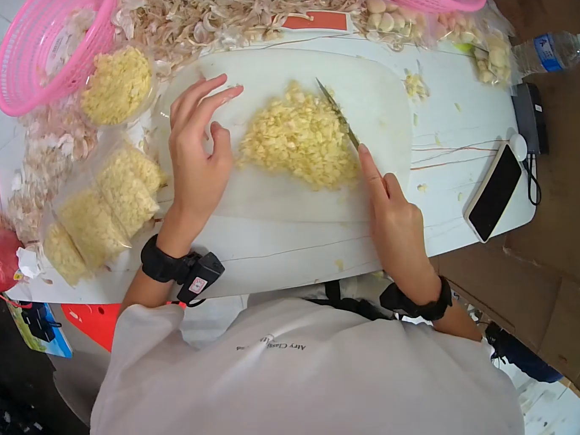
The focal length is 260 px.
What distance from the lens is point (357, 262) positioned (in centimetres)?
33.7

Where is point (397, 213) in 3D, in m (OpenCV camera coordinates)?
(0.112, -0.004, 0.255)

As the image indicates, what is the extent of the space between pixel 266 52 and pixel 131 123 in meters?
0.189

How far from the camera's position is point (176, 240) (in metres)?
0.253

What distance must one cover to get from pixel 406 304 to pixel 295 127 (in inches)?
10.20

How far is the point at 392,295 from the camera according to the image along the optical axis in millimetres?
318

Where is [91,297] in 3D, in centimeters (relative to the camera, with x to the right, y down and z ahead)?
(-31.6, 13.3, 31.4)

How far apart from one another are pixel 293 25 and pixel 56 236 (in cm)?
42.5

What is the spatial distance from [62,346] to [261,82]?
44.03 inches

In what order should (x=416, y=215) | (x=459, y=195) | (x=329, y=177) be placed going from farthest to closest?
(x=459, y=195), (x=329, y=177), (x=416, y=215)

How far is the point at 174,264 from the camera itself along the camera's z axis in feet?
0.863

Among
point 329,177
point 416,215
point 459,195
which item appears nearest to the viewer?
point 416,215

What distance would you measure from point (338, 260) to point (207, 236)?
0.556 ft

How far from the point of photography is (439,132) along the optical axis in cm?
31.3

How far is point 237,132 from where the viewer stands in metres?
0.292

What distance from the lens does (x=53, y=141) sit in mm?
236

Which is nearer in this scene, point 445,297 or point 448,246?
point 445,297

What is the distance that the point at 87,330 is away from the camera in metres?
0.548

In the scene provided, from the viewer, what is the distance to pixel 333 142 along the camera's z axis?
0.289 m

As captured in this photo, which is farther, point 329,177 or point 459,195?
point 459,195

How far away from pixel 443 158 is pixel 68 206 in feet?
1.661

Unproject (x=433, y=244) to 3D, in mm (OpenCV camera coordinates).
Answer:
(214, 40, 342)
